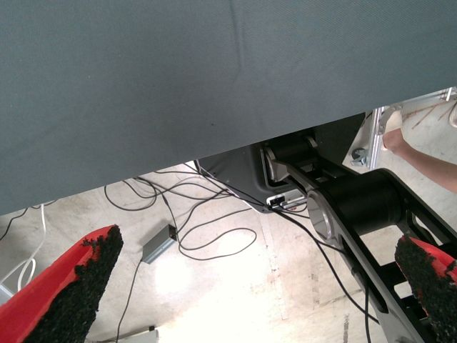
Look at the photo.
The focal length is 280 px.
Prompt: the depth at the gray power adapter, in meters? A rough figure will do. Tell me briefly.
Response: Its depth is about 1.48 m.

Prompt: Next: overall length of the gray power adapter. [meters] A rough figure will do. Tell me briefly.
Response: About 0.25 m.

